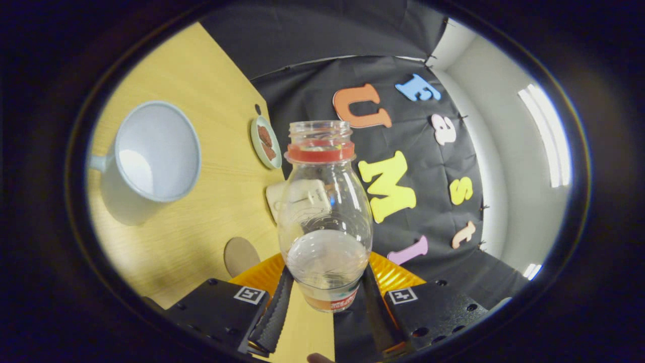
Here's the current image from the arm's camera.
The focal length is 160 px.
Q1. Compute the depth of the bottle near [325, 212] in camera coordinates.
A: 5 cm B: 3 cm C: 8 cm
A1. C

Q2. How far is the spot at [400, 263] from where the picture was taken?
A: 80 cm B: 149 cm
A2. A

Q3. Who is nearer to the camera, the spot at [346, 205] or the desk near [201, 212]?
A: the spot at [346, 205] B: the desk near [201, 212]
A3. A

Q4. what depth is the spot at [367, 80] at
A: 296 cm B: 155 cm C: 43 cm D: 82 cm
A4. D

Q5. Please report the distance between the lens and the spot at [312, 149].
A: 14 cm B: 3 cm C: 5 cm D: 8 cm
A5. D

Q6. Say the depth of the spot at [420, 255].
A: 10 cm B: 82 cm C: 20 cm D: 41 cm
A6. B

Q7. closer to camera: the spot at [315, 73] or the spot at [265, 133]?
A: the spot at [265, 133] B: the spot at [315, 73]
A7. A

